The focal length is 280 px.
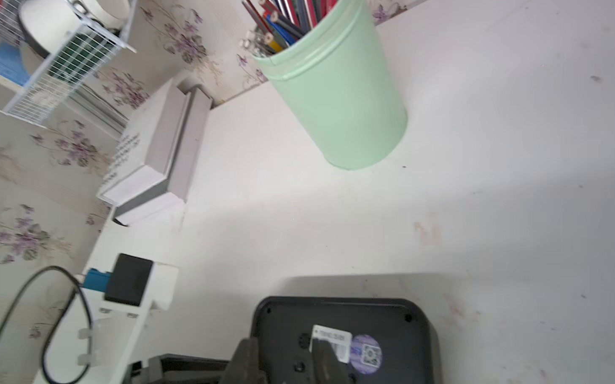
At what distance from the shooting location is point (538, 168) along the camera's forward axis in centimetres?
24.6

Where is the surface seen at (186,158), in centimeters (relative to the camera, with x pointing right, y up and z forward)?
(-22.9, 6.0, 51.3)

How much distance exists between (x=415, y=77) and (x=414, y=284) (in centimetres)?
23.2

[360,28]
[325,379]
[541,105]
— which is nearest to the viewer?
[325,379]

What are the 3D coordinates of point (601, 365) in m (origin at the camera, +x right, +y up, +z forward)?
(0.167, -0.093, 0.180)

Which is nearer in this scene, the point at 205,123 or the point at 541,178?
the point at 541,178

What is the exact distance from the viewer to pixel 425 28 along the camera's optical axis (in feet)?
1.28

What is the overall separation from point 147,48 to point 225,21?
0.612ft

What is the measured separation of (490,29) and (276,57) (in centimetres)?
26.1

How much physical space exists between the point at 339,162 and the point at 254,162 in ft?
0.52

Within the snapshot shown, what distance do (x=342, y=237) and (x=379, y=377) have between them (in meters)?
0.13

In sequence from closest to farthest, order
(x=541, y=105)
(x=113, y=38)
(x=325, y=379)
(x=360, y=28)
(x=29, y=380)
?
(x=325, y=379), (x=360, y=28), (x=541, y=105), (x=113, y=38), (x=29, y=380)

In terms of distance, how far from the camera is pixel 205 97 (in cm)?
61.1

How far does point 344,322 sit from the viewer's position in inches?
8.69

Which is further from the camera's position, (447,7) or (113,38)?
(447,7)

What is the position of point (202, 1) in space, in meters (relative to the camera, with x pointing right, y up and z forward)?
(-0.183, 0.309, 0.477)

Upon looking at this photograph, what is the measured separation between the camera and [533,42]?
303 mm

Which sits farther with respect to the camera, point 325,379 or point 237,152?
point 237,152

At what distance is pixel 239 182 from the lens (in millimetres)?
431

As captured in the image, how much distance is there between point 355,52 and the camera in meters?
0.23

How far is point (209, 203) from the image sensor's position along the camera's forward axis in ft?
1.46

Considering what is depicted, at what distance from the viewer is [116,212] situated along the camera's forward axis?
0.52m

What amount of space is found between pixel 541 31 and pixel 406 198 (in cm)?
20.4
